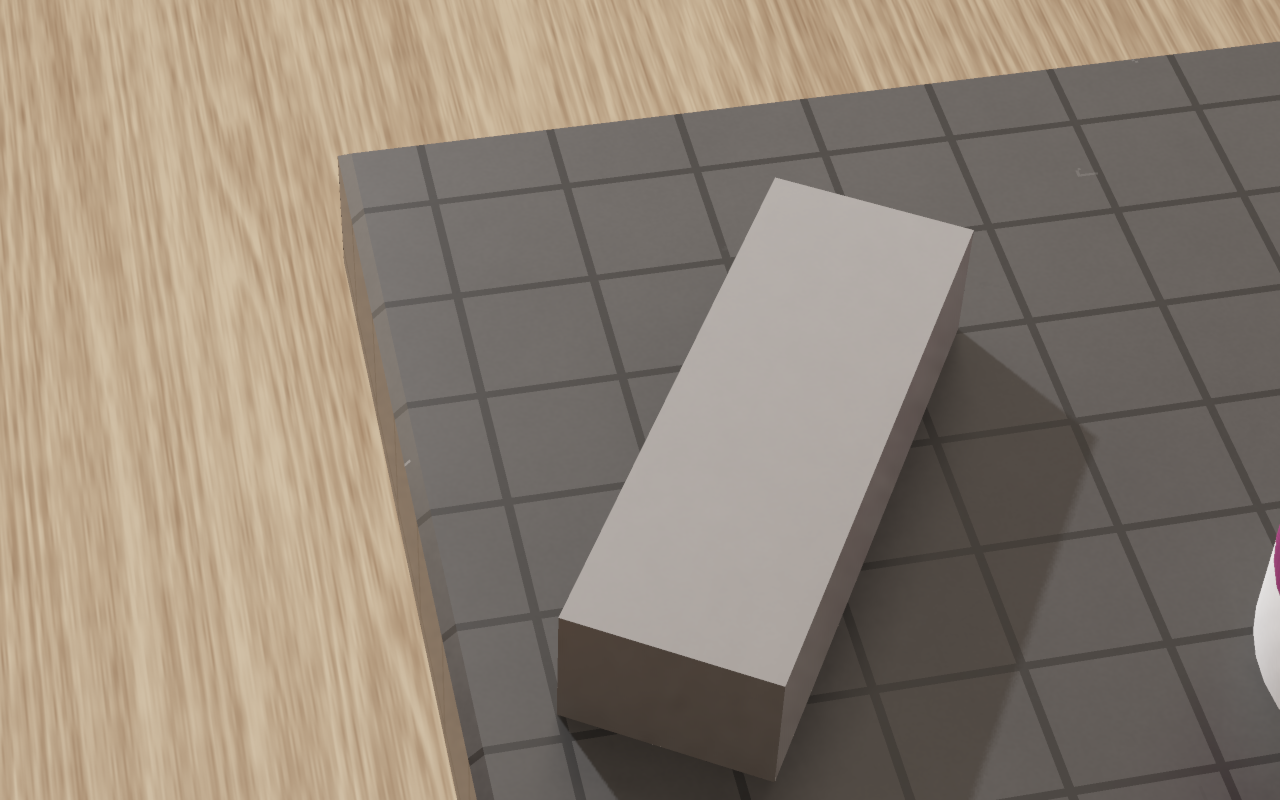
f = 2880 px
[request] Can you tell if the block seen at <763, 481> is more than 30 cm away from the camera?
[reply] yep
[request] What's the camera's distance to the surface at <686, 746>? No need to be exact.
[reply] approx. 38 cm
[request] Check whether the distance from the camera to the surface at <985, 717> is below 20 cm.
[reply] nope
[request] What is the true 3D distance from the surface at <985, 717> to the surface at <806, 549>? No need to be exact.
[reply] approx. 3 cm
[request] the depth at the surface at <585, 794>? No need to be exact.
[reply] approx. 37 cm
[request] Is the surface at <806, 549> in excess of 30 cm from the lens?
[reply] yep
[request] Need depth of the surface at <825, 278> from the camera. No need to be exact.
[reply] approx. 41 cm
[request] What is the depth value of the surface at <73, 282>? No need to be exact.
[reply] approx. 169 cm
